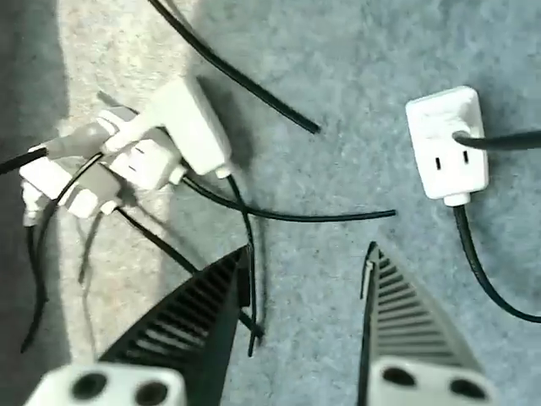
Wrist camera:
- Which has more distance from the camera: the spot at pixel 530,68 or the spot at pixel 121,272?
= spot at pixel 121,272
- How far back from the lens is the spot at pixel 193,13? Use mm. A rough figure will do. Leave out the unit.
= 201
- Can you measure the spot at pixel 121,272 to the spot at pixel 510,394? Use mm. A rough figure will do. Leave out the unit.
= 267
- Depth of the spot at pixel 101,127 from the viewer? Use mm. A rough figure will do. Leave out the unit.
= 206
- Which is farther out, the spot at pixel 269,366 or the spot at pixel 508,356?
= spot at pixel 269,366
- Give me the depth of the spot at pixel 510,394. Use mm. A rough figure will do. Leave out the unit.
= 238
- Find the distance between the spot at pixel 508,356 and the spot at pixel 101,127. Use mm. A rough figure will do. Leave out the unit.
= 270
